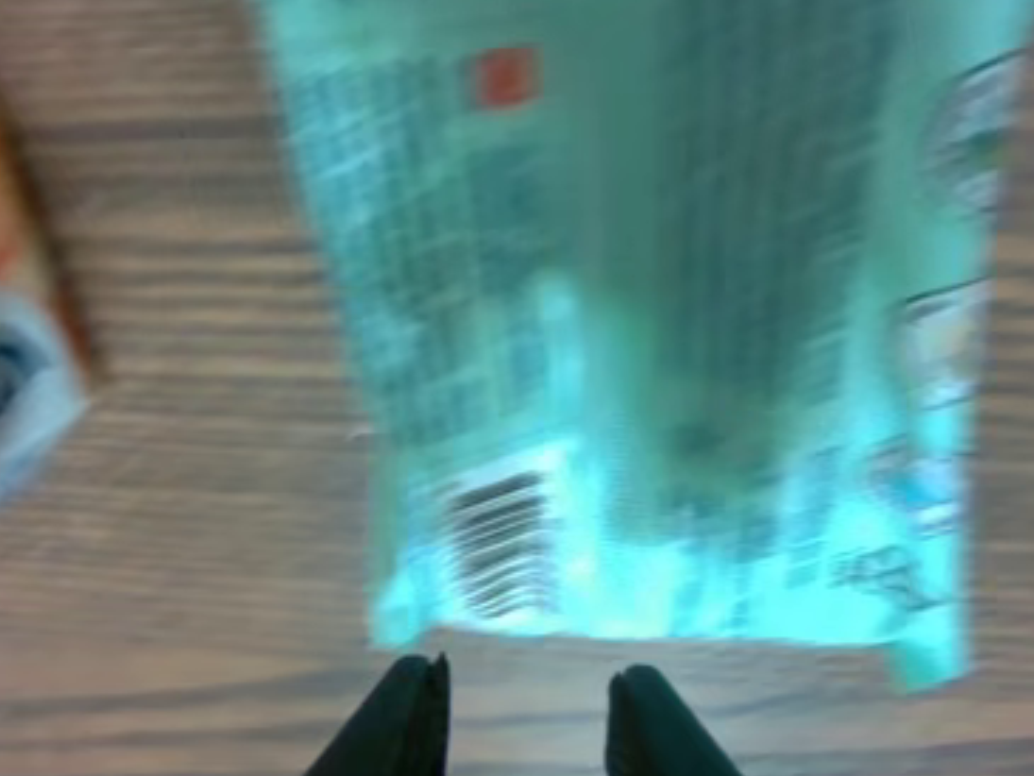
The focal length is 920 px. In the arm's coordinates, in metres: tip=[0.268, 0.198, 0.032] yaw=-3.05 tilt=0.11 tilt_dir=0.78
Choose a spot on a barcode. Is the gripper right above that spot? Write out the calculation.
Barcode: at (522, 533)
Going straight down, the gripper lands at: (549, 586)
Error right in the picture ≈ -0.003 m
Error up in the picture ≈ 0.007 m
Picture right, in the arm's axes = (cos(yaw), sin(yaw)) = (cos(-3.05), sin(-3.05)) = (-0.996, -0.091)
Picture up, in the arm's axes = (-sin(yaw), cos(yaw)) = (0.091, -0.996)
Move = error right * picture right + error up * picture up = -0.003 * (-0.996, -0.091) + 0.007 * (0.091, -0.996) = (0.004, -0.007) m
New position = tip + move = (0.268, 0.198) + (0.004, -0.007) = (0.272, 0.191) m
Distance to move = sqrt(0.004^2 + (-0.007)^2) = 0.008 m
Lined up (within 0.02 m)? 0.008 < 0.02, so yes
